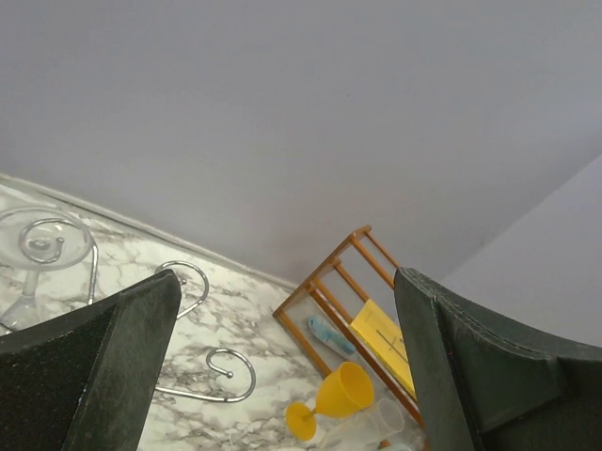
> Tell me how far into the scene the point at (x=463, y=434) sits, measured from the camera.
~8.7 centimeters
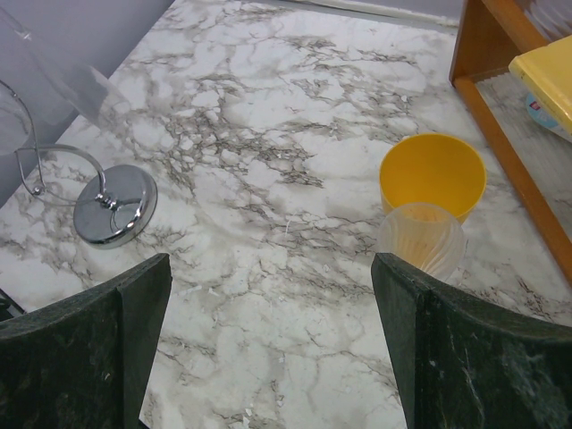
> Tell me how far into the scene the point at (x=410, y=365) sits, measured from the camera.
~10.6 centimeters
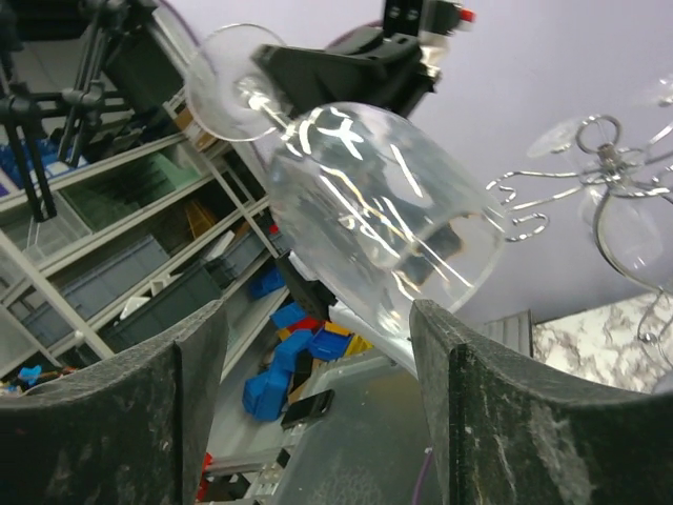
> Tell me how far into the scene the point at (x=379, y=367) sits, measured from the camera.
~94.5 centimeters
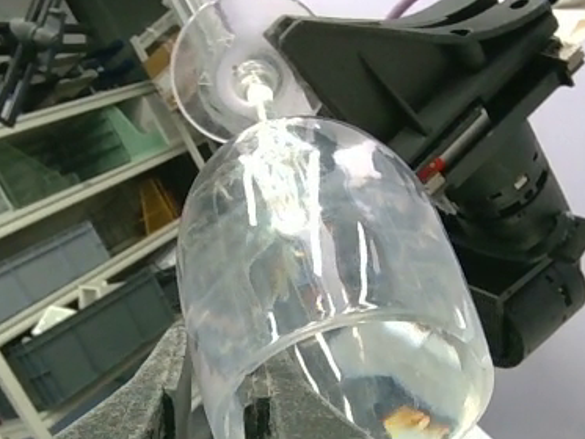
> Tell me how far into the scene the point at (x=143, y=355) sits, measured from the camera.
~222.0 centimeters
